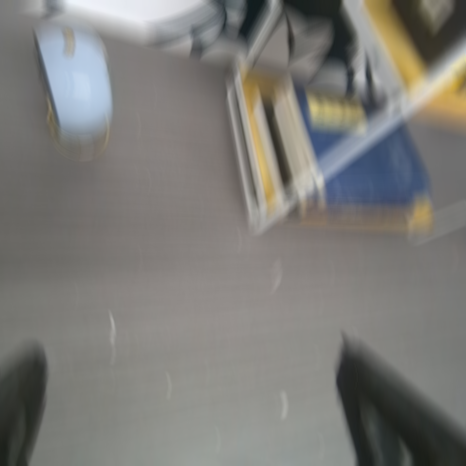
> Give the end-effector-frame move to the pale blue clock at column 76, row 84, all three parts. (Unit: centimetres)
The pale blue clock at column 76, row 84 is 9.2 cm to the left, 4.9 cm up and 20.9 cm forward.
